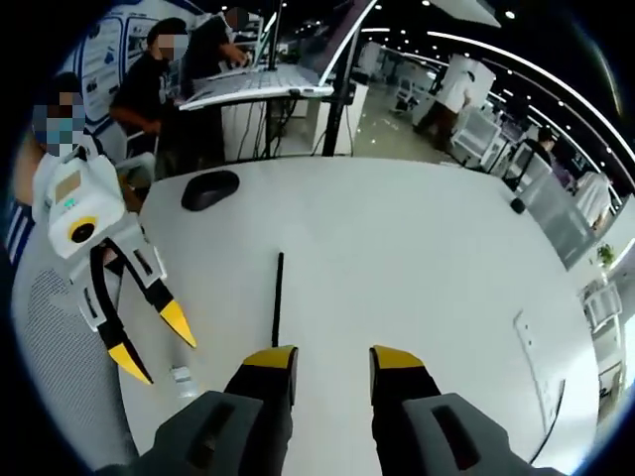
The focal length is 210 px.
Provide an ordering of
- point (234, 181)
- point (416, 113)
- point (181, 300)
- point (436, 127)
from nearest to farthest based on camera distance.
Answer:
1. point (181, 300)
2. point (234, 181)
3. point (436, 127)
4. point (416, 113)

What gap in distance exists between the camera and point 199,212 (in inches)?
10.78

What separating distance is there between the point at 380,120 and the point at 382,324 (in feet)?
11.583

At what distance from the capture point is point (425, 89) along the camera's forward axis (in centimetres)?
328.2

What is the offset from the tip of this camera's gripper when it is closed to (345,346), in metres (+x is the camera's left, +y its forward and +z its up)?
(-0.016, 0.073, -0.041)

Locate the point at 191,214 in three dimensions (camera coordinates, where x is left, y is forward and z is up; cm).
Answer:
(20.2, 26.9, 4.8)

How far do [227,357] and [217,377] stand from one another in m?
0.024

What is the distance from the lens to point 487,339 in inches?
8.49

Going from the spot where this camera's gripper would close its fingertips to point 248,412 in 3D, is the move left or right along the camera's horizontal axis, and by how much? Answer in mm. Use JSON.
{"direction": "left", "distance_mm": 29}

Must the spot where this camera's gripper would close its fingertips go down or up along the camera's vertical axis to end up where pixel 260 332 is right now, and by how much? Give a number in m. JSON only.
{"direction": "down", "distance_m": 0.025}

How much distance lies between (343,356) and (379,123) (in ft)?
11.129

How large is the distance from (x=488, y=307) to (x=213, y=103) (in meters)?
0.551

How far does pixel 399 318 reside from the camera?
0.226 metres

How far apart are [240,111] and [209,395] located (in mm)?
1653

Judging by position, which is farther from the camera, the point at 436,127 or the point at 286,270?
the point at 436,127

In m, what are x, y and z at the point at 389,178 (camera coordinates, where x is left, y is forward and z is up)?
(-0.132, 0.407, 0.141)

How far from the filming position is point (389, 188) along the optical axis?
38.3cm

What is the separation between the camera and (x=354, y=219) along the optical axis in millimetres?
312

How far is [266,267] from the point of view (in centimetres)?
24.0

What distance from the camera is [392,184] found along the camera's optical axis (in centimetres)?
39.4

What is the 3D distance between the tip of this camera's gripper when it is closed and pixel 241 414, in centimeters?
8.5

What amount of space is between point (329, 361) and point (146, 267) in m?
0.192

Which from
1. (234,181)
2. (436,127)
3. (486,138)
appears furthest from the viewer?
(436,127)

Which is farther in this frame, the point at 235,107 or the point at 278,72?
the point at 235,107

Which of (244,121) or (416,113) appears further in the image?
(416,113)

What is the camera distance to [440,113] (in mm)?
2357

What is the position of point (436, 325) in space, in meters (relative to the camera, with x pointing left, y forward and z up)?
(-0.138, 0.225, -0.099)
